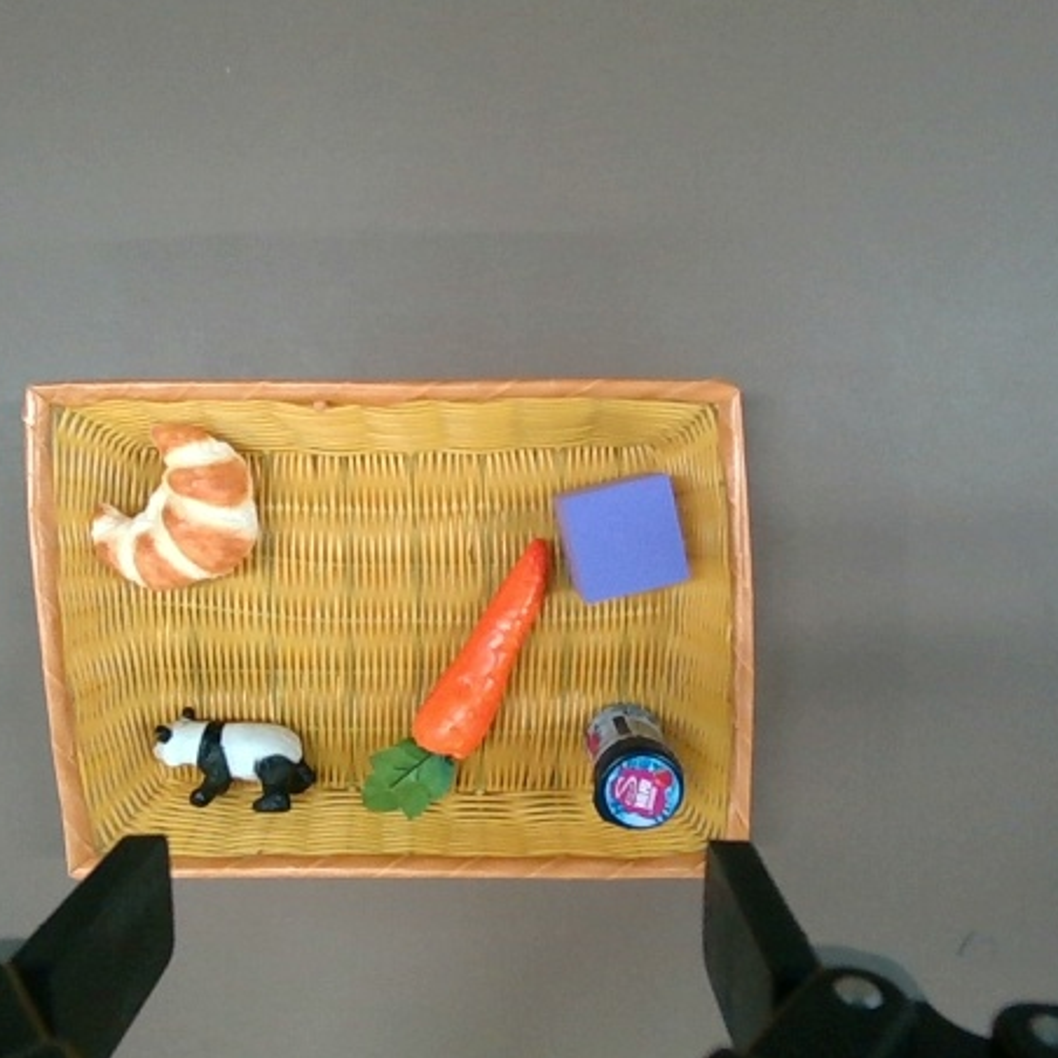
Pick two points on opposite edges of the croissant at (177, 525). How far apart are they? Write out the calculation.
Physical span ≈ 9.5 cm
Opposite edges: (139, 584), (229, 447)
Span in pixels = √((229 - 139)² + (584 - 447)²) = 164 px
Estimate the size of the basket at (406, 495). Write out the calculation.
Physical span ≈ 39.5 cm
Opposite edges: (40, 629), (750, 629)
Span in pixels = 750 - 40 = 710 px
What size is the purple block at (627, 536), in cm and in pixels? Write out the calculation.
Physical span ≈ 6.4 cm
Opposite edges: (565, 551), (680, 525)
Span in pixels = √((680 - 565)² + (551 - 525)²) = 118 px
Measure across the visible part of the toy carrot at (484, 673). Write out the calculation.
Physical span ≈ 16.1 cm
Opposite edges: (383, 811), (547, 588)
Span in pixels = √((547 - 383)² + (811 - 588)²) = 277 px
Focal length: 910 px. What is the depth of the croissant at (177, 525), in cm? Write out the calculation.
Distance from the camera = focal length · physical span / span in pixels = 910 · 9.5 / 164 = 52.7 cm
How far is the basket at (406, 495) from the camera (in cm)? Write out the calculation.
Distance from the camera = focal length · physical span / span in pixels = 910 · 39.5 / 710 = 50.6 cm
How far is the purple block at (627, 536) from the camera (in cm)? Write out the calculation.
Distance from the camera = focal length · physical span / span in pixels = 910 · 6.4 / 118 = 49.4 cm
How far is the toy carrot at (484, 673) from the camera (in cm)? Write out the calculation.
Distance from the camera = focal length · physical span / span in pixels = 910 · 16.1 / 277 = 52.9 cm
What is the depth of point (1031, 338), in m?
0.555
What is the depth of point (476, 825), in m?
0.554
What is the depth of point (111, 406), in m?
0.505
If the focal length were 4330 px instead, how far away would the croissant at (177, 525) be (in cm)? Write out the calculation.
Distance from the camera = focal length · physical span / span in pixels = 4330 · 9.5 / 164 = 250.8 cm
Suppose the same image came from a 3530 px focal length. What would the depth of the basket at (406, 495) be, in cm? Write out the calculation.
Distance from the camera = focal length · physical span / span in pixels = 3530 · 39.5 / 710 = 196.4 cm
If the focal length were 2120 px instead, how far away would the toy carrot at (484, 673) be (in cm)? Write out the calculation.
Distance from the camera = focal length · physical span / span in pixels = 2120 · 16.1 / 277 = 123.2 cm
